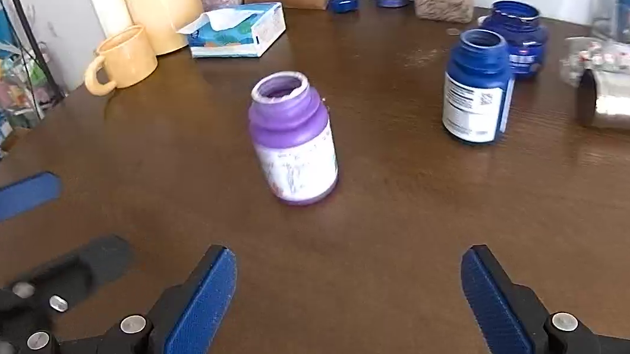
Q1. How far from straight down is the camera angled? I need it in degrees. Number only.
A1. 45

